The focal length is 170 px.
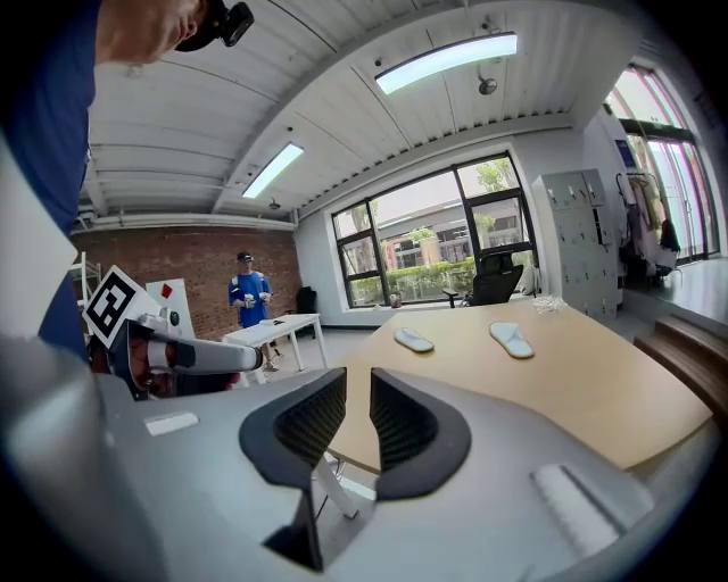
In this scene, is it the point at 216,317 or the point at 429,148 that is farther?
the point at 216,317

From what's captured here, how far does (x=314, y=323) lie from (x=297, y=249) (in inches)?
107.27

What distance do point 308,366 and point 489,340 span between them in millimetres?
2117

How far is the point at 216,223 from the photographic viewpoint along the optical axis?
2.208 meters

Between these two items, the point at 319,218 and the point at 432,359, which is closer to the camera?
the point at 432,359

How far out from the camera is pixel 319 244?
3518 millimetres

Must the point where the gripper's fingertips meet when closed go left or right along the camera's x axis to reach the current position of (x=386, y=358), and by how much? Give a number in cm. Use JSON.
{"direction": "right", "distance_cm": 9.1}

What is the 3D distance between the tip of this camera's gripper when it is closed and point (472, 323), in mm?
792

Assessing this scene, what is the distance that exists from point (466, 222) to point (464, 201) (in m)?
0.317

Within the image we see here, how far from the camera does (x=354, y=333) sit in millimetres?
3120

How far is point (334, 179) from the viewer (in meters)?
2.673

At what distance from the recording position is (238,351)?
128 millimetres

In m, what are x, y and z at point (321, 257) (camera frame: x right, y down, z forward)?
(-0.878, -0.572, 3.543)

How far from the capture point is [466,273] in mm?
2486

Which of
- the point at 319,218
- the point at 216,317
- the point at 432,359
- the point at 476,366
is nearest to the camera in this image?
the point at 476,366

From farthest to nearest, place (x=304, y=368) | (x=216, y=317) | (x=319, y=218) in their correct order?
(x=319, y=218)
(x=216, y=317)
(x=304, y=368)

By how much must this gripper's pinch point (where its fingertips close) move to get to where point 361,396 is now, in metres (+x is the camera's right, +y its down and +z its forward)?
(0.003, 0.239, 0.294)

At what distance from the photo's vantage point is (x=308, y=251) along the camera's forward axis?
370.3 centimetres

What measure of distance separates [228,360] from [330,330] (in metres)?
3.687

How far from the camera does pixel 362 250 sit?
3.349 metres

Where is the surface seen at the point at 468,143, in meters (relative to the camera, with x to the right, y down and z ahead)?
(1.459, -1.953, 1.749)

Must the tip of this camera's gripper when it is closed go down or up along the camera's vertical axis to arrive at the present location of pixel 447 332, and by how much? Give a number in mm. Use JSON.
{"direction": "down", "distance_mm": 155}

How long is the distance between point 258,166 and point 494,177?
132.78 inches

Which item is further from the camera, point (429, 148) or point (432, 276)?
point (432, 276)

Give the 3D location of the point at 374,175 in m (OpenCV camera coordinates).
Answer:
(0.195, -1.774, 2.514)

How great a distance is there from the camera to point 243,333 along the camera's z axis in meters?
1.305

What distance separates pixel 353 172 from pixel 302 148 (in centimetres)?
132.3
